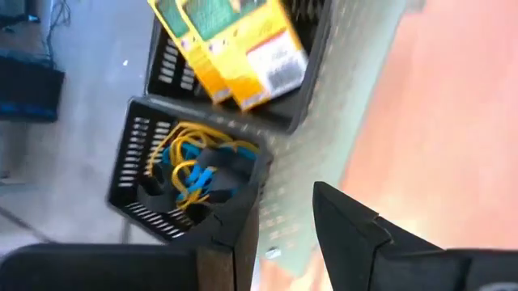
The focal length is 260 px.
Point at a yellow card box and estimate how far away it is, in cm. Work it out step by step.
Pixel: (244, 27)
Edges: (209, 56), (289, 19)
Size in the image = √((289 − 209)² + (56 − 19)²) = 88 px
Actual size ≈ 6.8 cm
Depth = focal length × actual size ÷ size in the image = 260 × 6.8 ÷ 88 = 20.1 cm
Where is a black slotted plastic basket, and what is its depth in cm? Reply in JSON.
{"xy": [151, 118], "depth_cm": 26.9}
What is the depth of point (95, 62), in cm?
204.9
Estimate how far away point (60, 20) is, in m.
2.332
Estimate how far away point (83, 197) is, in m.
2.087
